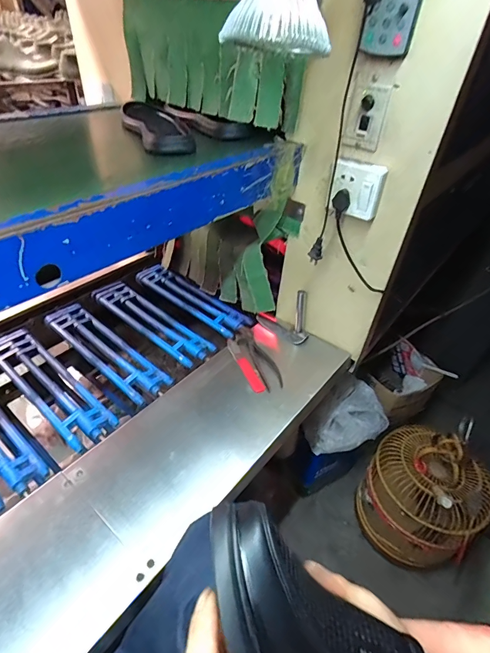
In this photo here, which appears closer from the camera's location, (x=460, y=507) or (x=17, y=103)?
(x=460, y=507)

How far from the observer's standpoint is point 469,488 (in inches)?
41.27

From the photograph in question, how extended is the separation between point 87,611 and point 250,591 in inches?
15.14

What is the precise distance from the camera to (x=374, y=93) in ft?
1.85

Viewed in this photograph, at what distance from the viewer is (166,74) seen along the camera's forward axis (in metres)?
0.79

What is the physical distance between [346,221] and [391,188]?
0.316 ft

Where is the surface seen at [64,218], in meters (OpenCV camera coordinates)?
(-0.192, -0.115, 0.387)

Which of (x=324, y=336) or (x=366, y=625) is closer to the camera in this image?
(x=366, y=625)

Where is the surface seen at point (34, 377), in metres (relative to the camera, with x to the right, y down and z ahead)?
(-0.466, 0.112, 0.804)

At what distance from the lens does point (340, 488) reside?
1372 millimetres

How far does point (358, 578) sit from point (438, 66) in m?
1.46

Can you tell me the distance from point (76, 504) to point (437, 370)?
121.6cm

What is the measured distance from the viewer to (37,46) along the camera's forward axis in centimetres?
147.7

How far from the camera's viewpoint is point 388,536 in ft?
3.79

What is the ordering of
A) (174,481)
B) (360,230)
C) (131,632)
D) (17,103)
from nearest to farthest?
(131,632) → (174,481) → (360,230) → (17,103)

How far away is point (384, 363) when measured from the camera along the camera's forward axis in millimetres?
1514

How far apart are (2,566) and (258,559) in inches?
18.44

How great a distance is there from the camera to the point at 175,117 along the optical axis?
73.2cm

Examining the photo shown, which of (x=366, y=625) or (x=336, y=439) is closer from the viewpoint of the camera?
(x=366, y=625)

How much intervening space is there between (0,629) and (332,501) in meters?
1.14

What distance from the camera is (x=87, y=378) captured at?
1.06 m

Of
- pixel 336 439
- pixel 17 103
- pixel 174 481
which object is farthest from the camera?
pixel 17 103

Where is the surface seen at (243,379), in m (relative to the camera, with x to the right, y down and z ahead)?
(-0.003, 0.112, 0.774)
